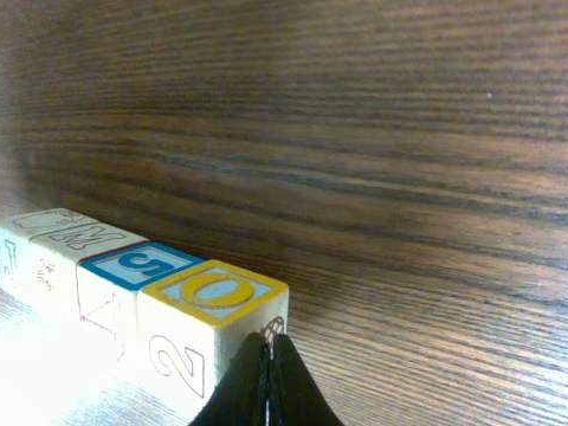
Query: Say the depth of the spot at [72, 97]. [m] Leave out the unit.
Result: 0.153
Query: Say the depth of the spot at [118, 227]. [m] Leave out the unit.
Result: 0.155
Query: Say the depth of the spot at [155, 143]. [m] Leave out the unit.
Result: 0.137
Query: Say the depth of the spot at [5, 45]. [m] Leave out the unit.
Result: 0.169
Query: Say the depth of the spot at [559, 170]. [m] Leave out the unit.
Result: 0.085
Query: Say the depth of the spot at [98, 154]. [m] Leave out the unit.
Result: 0.152
